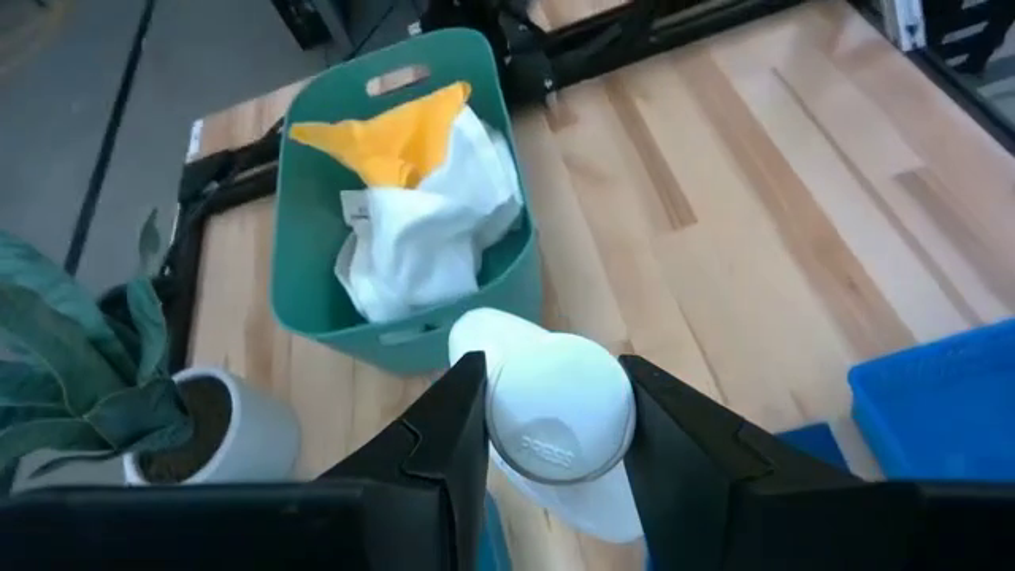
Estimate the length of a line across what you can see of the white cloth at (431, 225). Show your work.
True size ≈ 16.1 cm
Opposite edges: (343, 286), (516, 168)
Size in pixels = √((516 - 343)² + (286 - 168)²) = 209 px
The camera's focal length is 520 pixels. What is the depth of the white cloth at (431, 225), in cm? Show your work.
Depth = focal length · true size / size in pixels = 520 · 16.1 / 209 = 40.1 cm
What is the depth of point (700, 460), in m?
0.07
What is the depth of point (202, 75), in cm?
250.3
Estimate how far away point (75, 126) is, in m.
2.57
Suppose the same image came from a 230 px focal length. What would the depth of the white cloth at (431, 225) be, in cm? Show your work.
Depth = focal length · true size / size in pixels = 230 · 16.1 / 209 = 17.7 cm
